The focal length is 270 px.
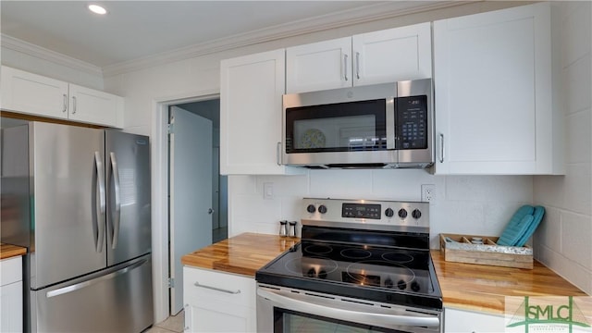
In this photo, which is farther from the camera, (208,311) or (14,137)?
(14,137)

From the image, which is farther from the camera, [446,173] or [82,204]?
[82,204]

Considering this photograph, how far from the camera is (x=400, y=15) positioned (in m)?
1.72

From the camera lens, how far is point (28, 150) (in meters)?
1.72

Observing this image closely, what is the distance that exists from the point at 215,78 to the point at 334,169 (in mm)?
1282

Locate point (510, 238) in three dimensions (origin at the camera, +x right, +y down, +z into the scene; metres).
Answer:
(1.10, 0.37, 1.38)

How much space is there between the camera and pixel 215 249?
1.66 m

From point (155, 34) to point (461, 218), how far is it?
248cm

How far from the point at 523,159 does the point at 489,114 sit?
9.7 inches

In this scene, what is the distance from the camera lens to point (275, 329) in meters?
1.25

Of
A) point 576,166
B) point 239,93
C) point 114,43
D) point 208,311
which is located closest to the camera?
point 576,166

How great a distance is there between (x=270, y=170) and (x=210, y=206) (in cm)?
189

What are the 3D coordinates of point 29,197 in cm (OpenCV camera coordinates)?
(-170, 20, 172)

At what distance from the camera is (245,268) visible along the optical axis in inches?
53.1

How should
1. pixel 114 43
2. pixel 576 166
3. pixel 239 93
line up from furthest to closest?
1. pixel 114 43
2. pixel 239 93
3. pixel 576 166

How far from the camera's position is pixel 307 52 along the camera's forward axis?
158 centimetres

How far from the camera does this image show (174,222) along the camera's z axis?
2.62 m

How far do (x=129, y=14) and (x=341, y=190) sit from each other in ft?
6.03

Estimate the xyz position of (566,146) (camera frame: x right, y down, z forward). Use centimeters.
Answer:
(116, -9, 116)

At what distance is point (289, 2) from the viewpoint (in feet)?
5.52

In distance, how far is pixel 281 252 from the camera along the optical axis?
1608 mm

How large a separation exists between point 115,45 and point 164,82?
0.44m

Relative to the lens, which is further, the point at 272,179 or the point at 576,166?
the point at 272,179
